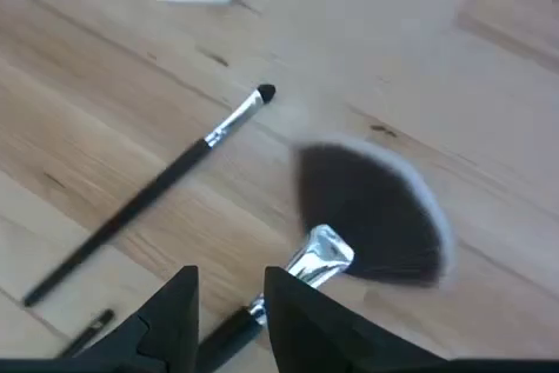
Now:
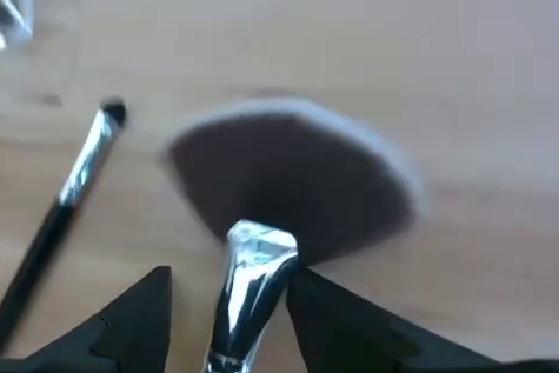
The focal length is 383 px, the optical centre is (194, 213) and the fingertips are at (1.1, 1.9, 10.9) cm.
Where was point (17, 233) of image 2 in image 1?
[165, 151]
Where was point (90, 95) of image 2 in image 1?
[251, 69]
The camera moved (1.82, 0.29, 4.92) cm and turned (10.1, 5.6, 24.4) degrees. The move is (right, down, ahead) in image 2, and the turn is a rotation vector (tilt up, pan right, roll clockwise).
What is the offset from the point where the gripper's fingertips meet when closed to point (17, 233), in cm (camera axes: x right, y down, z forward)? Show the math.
In image 1: (165, 151)
Lens distortion: small
With the camera's turn undone = (165, 151) rotated by (-10.1, -5.6, -24.4) degrees = (119, 242)
Shift in x = 119 − 17 = 102 px
Pixels from centre = 119 − 194 = -75 px
Depth = (focal length × move right − pixels from centre × move ahead) ÷ shift = (383 × 1.82 − (-75) × 4.92) ÷ 102 = (697.06 − (-369)) ÷ 102 = 1066.06 ÷ 102 = 10.5 cm
Right of the camera = (x − centre x) × depth ÷ focal length = (17 − 194) × 10.5 ÷ 383 = -4.9 cm
Down from the camera = (y − centre y) × depth ÷ focal length = (233 − 213) × 10.5 ÷ 383 = 0.5 cm
Offset = (right, down, depth) − fingertips = (-4.9, 0.5, 10.5) − (1.1, 1.9, 10.9) = (-6.0, -1.4, -0.4) cm
Between the fingers? no
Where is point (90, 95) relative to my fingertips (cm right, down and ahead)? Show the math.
In image 1: (251, 69)
Lens distortion: small
With the camera's turn undone = (251, 69) rotated by (-10.1, -5.6, -24.4) degrees = (165, 138)
Shift in x = 165 − 90 = 75 px
Pixels from centre = 165 − 194 = -29 px
Depth = (focal length × move right − pixels from centre × move ahead) ÷ shift = (383 × 1.82 − (-29) × 4.92) ÷ 75 = (697.06 − (-142.68)) ÷ 75 = 839.74 ÷ 75 = 11.2 cm
Right of the camera = (x − centre x) × depth ÷ focal length = (90 − 194) × 11.2 ÷ 383 = -3.0 cm
Down from the camera = (y − centre y) × depth ÷ focal length = (95 − 213) × 11.2 ÷ 383 = -3.5 cm
Offset = (right, down, depth) − fingertips = (-3.0, -3.5, 11.2) − (1.1, 1.9, 10.9) = (-4.1, -5.4, 0.3) cm
Between the fingers? no
